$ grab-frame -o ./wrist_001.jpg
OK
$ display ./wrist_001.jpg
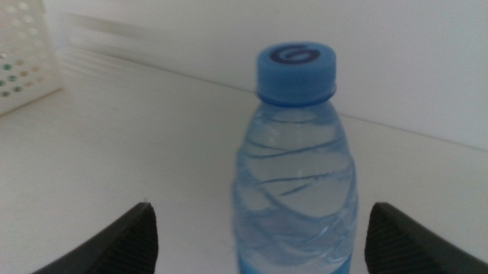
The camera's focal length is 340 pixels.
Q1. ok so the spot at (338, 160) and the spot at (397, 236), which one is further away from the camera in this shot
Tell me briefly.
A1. The spot at (338, 160) is deeper.

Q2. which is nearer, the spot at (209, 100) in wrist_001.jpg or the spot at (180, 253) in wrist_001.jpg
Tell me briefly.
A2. The spot at (180, 253) in wrist_001.jpg, by the look of it.

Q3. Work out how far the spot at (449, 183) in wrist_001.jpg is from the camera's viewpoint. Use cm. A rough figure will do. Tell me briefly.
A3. 30 cm from the camera.

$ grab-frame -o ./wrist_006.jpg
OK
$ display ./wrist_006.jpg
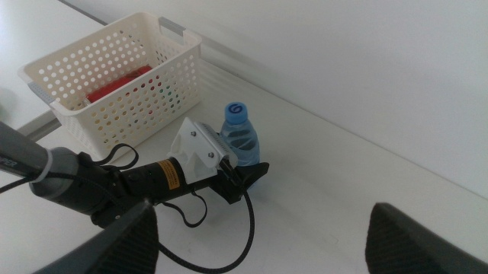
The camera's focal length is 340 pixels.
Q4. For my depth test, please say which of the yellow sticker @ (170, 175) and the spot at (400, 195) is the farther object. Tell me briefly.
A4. The spot at (400, 195), I'd say.

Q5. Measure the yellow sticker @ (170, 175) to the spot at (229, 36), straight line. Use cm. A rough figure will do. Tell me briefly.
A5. Just about 39 cm.

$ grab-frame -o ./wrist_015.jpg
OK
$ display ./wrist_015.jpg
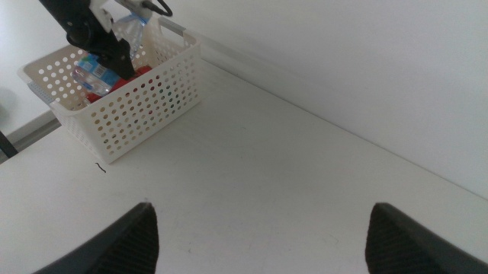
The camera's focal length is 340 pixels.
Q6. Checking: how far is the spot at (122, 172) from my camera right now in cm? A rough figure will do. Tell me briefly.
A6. I'd say 60 cm.

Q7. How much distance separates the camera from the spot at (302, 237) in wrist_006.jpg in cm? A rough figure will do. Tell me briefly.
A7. Somewhere near 52 cm.

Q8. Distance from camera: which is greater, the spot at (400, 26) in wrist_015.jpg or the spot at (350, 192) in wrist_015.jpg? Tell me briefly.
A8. I think the spot at (350, 192) in wrist_015.jpg.

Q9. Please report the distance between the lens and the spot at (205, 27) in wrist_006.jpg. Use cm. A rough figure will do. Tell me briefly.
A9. Estimated at 75 cm.

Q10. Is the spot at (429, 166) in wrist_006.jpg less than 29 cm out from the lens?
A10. no

